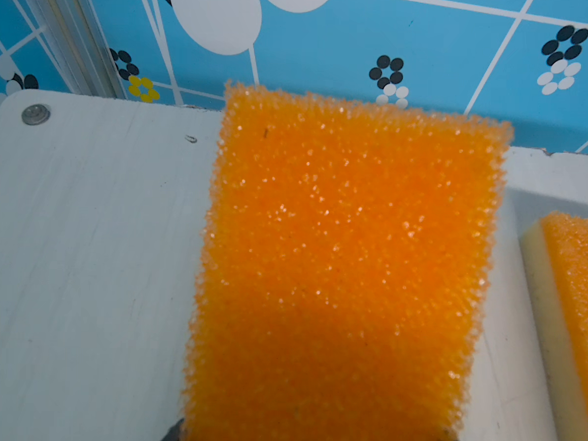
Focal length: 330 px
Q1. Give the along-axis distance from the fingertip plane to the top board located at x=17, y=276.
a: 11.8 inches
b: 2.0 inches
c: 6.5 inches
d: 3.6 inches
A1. b: 2.0 inches

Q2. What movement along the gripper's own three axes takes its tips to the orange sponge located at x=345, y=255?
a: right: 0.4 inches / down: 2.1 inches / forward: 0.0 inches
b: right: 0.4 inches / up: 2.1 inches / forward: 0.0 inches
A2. b: right: 0.4 inches / up: 2.1 inches / forward: 0.0 inches

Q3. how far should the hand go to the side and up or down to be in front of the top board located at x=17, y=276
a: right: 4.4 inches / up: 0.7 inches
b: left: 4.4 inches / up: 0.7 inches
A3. b: left: 4.4 inches / up: 0.7 inches

